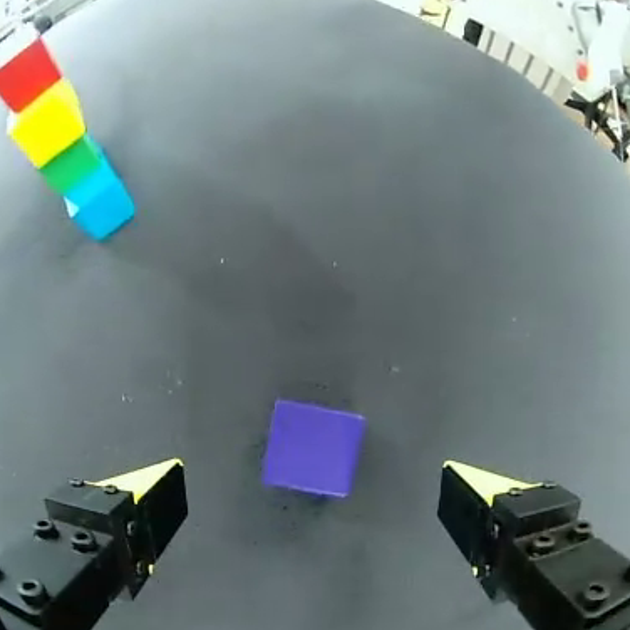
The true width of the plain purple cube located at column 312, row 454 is 3.1 centimetres.
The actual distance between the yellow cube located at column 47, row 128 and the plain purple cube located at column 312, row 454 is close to 18.2 centimetres.
